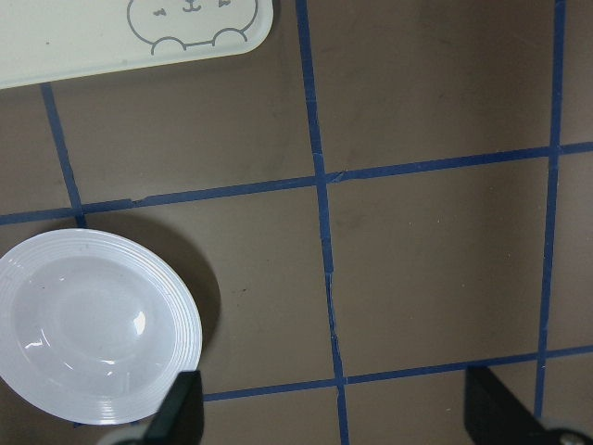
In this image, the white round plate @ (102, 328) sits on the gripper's left.
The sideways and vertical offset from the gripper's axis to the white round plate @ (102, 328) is 0.224 m left and 0.090 m down.
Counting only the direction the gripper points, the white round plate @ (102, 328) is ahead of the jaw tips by 0.294 m.
